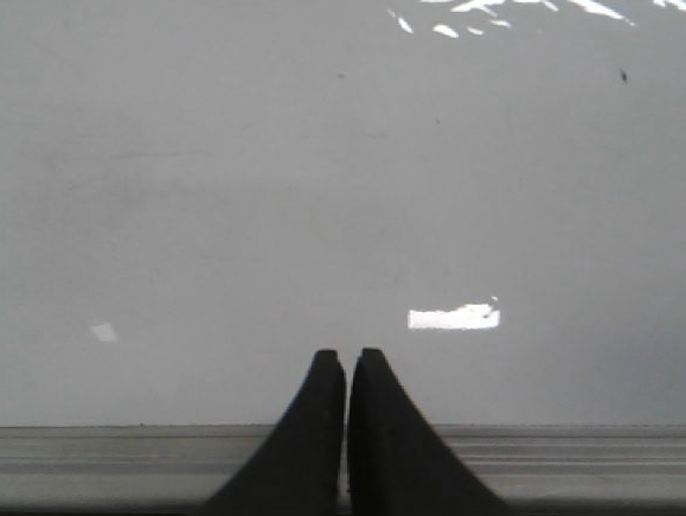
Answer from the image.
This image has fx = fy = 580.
<question>How far from the camera would you say the surface at (314, 24) is? A rough figure will do. Tell me briefly.</question>
<answer>That's 17 cm.</answer>
<question>How far does the surface at (337, 63) sit from the surface at (217, 70)? A rough figure will do. Tell me briefly.</question>
<answer>Roughly 4 cm.</answer>
<question>In this picture, how far from the camera is the surface at (88, 234)? A rough figure will do. Tell me briefly.</question>
<answer>17 cm or so.</answer>
<question>What's the depth of the surface at (242, 439) in this frame? A rough figure will do. Tell me briefly.</question>
<answer>16 cm or so.</answer>
<question>What distance separates the surface at (217, 70) from the camera? A rough figure will do. Tell me briefly.</question>
<answer>About 17 cm from the camera.</answer>
